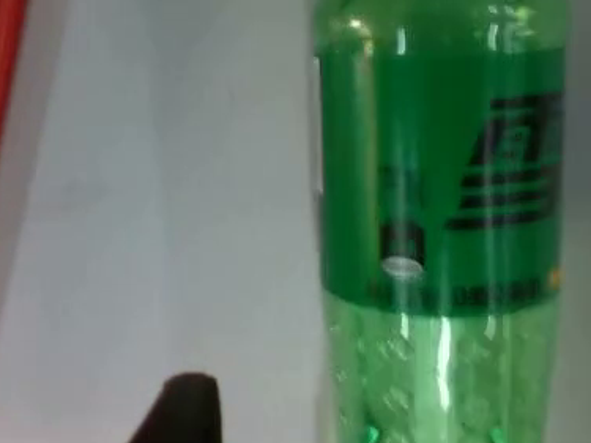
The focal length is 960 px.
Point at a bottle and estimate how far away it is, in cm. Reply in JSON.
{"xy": [443, 10], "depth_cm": 21.5}
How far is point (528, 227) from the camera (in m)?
0.23
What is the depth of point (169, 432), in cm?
9.8
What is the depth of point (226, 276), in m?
0.29
